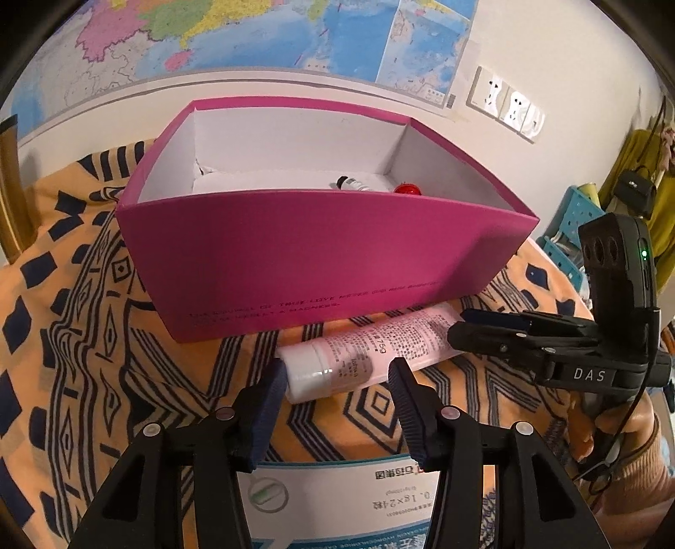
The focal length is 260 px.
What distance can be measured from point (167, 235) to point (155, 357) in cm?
9.5

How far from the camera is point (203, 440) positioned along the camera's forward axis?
60mm

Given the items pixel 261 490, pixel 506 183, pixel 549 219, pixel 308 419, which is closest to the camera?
pixel 261 490

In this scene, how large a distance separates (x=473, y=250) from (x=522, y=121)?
47.7 cm

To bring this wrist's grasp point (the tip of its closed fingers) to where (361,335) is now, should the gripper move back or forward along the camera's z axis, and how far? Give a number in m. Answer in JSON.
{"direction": "forward", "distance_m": 0.019}

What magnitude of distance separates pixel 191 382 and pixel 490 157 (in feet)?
1.99

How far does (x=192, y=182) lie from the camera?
9.87 inches

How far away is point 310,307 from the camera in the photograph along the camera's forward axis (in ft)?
0.54

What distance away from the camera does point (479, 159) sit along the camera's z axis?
0.42 metres

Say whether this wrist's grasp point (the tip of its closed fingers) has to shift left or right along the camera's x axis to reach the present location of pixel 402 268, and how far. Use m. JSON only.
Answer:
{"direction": "right", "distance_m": 0.041}

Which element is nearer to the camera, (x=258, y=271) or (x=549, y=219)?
(x=258, y=271)

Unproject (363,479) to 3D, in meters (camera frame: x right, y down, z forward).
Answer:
(0.012, 0.091, 0.106)

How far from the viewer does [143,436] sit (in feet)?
0.18

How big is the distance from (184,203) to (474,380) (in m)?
0.22

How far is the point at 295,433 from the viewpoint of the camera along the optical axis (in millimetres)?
132

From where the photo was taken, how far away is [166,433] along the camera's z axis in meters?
0.06

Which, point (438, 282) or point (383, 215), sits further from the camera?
point (438, 282)

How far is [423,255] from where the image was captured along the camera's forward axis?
159 mm

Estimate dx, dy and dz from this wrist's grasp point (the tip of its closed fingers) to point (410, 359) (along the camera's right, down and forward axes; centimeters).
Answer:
(4.4, 0.3, 2.1)

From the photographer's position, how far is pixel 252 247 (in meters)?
0.11

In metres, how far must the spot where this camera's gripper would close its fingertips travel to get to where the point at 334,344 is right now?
0.01

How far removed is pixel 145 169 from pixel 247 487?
0.17m

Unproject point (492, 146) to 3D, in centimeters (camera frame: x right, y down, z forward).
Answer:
(31.5, -31.0, 40.1)

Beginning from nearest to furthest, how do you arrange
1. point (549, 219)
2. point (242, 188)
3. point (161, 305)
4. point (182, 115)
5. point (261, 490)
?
point (261, 490) < point (161, 305) < point (182, 115) < point (242, 188) < point (549, 219)

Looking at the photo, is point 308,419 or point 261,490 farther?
point 308,419

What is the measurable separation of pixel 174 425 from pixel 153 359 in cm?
4.7

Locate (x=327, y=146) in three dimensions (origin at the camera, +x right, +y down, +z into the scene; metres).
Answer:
(-0.015, -0.201, 0.306)
